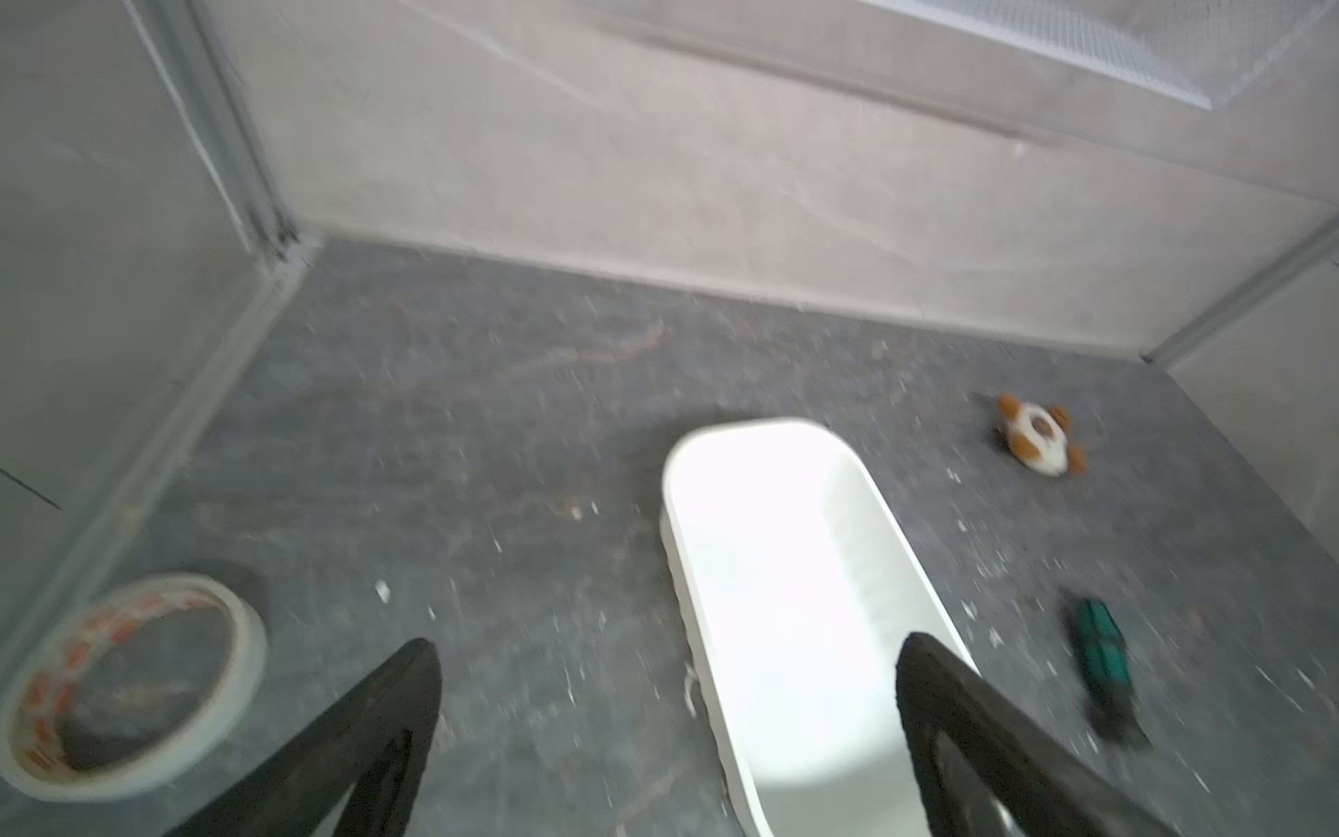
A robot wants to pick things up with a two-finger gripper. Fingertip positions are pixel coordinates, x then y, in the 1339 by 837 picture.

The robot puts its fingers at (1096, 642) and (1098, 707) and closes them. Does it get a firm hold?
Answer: No

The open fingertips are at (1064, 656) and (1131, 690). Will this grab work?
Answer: Yes

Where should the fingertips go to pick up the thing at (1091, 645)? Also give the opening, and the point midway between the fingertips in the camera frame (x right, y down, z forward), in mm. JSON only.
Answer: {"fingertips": [[1075, 702], [1137, 695]], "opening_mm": 64, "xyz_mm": [337, 210, 359]}

